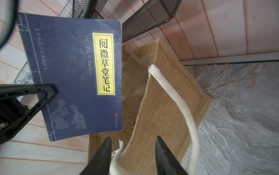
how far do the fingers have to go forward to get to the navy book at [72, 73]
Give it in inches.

2.7

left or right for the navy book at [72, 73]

left

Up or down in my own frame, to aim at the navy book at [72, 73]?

up

